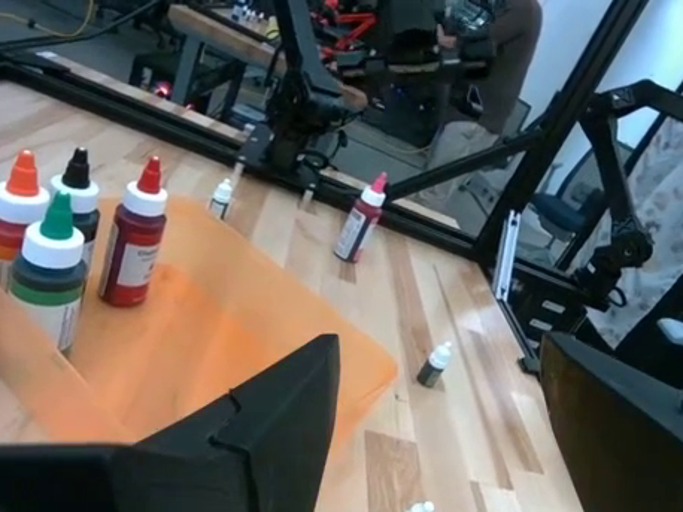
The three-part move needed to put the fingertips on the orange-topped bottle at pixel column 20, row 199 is 233 mm left, 1 mm up and 180 mm forward.
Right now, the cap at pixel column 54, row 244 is 254 mm from the gripper tips.
